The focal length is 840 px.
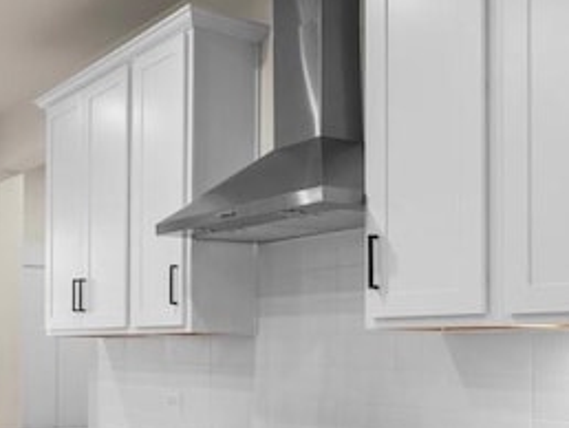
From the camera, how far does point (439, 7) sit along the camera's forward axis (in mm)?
2231

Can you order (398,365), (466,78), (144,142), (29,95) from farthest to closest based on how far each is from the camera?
1. (29,95)
2. (144,142)
3. (398,365)
4. (466,78)

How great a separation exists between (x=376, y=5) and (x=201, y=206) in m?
0.76

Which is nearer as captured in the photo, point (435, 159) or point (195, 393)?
point (435, 159)

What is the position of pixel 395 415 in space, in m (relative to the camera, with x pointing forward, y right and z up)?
(2.57, 0.33, -0.61)

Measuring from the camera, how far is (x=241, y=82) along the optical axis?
126 inches

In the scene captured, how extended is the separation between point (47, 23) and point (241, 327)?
178 centimetres

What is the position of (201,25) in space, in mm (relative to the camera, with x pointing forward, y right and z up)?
(3088, -303, 658)

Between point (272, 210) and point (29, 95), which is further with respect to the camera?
point (29, 95)

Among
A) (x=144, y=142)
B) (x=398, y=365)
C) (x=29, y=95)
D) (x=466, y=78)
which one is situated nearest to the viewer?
(x=466, y=78)

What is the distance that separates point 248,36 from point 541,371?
64.3 inches

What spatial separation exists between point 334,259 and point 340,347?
290 mm

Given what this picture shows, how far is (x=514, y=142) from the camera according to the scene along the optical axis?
2026mm

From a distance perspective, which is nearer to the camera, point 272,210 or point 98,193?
point 272,210

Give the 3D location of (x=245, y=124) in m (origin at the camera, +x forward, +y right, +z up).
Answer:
(3.21, -0.15, 0.32)

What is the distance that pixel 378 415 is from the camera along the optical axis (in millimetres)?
2618

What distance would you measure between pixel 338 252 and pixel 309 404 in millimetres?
523

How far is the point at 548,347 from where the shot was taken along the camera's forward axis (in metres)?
2.24

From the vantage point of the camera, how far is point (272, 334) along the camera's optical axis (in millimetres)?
3028

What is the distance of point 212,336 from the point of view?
10.8ft

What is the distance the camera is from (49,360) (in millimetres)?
5252

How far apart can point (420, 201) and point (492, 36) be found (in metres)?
0.40

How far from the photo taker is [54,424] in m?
5.21
